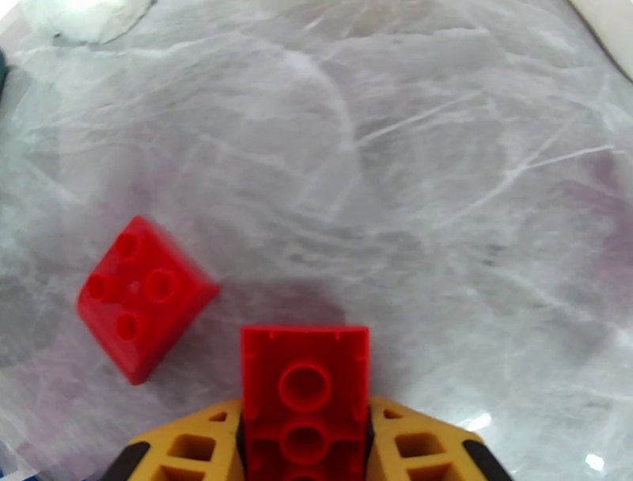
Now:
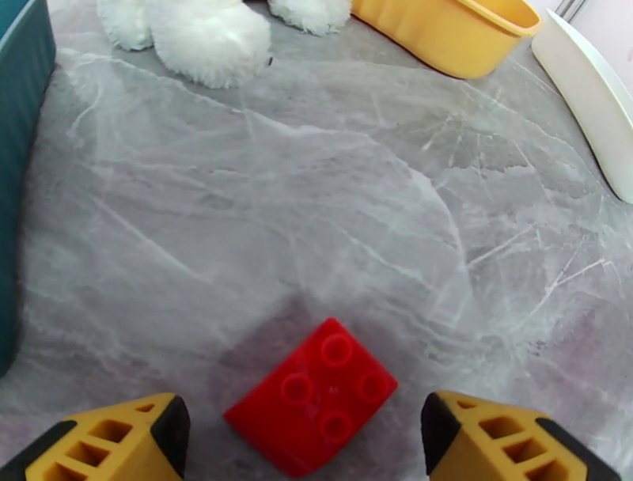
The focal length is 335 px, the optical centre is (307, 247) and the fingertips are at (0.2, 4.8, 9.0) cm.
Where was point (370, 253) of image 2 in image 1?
[220, 146]
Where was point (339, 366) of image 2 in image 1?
[126, 262]
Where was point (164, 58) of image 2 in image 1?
[67, 34]
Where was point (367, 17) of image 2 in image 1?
out of view
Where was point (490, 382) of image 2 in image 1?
[398, 298]
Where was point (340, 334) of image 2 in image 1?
[133, 229]
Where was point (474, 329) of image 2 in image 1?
[365, 223]
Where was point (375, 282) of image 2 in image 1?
[223, 176]
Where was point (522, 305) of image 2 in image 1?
[458, 193]
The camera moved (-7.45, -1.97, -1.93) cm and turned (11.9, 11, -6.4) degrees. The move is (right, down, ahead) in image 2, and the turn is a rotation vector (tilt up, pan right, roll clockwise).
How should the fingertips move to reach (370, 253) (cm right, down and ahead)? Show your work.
In image 1: (220, 146)
Lens distortion: small
Without the rotation = (220, 146) rotated by (-11.9, -11, 6.4) degrees = (161, 201)
Parallax in x = 161 - 370 = -209 px
Pixels from centre = 161 - 307 = -146 px
Depth = (focal length · move right - pixels from centre · move ahead) / parallax = (335 · (-7.45) - (-146) · (-1.93)) / (-209) = (-2495.75 - 281.78) / (-209) = -2777.53 / (-209) = 13.3 cm
Right of the camera = (x - centre x) · depth / focal length = (370 - 307) · 13.3 / 335 = 2.5 cm
Down from the camera = (y - centre y) · depth / focal length = (253 - 247) · 13.3 / 335 = 0.2 cm
From the fingertips = (right, down, depth) - fingertips = (2.5, 0.2, 13.3) - (0.2, 4.8, 9.0) = (2.3, -4.6, 4.3) cm
Between the fingers? no
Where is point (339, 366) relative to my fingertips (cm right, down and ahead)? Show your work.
In image 1: (126, 262)
Lens distortion: small
Without the rotation = (126, 262) rotated by (-11.9, -11, 6.4) degrees = (20, 313)
Parallax in x = 20 - 339 = -319 px
Pixels from centre = 20 - 307 = -287 px
Depth = (focal length · move right - pixels from centre · move ahead) / parallax = (335 · (-7.45) - (-287) · (-1.93)) / (-319) = (-2495.75 - 553.91) / (-319) = -3049.66 / (-319) = 9.6 cm
Right of the camera ≈ 1.0 cm
Down from the camera ≈ 3.6 cm
From the fingertips = (right, down, depth) - fingertips = (1.0, 3.6, 9.6) - (0.2, 4.8, 9.0) = (0.8, -1.2, 0.6) cm
Between the fingers? maybe
